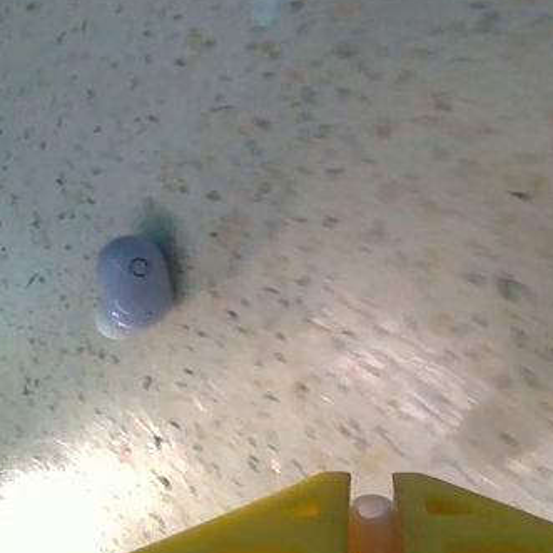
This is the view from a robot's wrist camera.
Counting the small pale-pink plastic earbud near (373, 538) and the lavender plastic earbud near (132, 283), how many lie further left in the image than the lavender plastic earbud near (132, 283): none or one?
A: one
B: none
B
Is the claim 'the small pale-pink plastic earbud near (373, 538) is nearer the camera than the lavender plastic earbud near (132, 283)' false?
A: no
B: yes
A
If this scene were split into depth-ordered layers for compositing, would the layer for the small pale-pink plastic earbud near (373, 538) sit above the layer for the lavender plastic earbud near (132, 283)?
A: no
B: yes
B
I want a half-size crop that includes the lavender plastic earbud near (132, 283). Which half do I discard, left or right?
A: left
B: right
B
